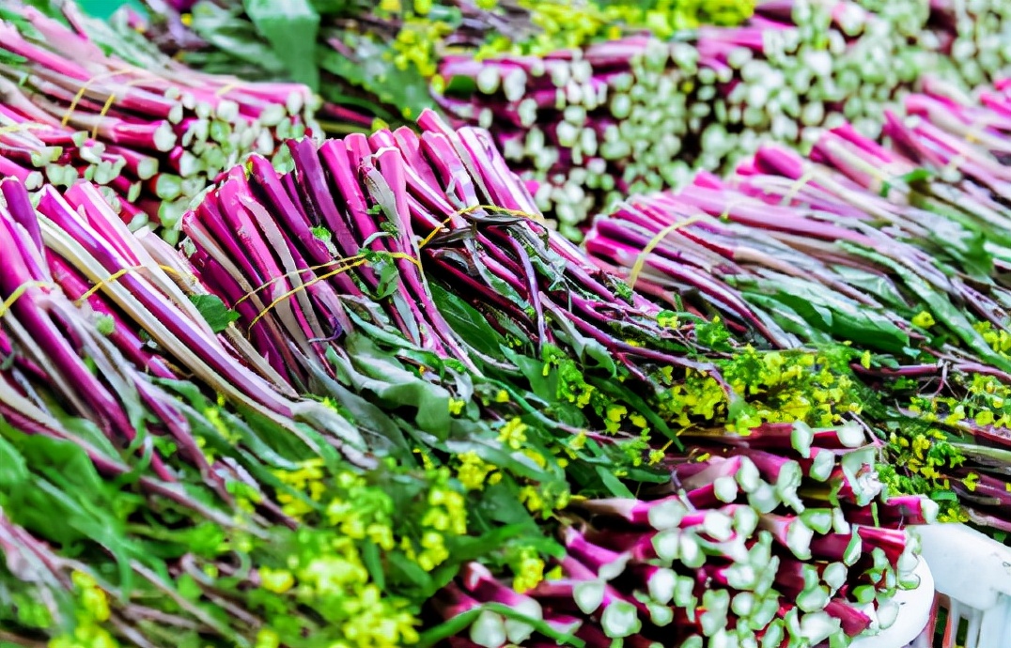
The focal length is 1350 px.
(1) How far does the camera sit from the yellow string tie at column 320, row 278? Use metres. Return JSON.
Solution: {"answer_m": 0.682}
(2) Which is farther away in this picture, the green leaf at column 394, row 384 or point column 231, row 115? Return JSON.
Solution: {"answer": "point column 231, row 115"}
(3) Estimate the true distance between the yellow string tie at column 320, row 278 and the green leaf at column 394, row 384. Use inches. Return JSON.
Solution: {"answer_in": 3.3}
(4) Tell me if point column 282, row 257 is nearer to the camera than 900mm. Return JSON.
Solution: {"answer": true}
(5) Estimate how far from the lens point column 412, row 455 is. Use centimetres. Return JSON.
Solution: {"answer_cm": 61.9}
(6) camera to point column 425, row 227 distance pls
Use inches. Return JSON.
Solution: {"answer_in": 28.5}
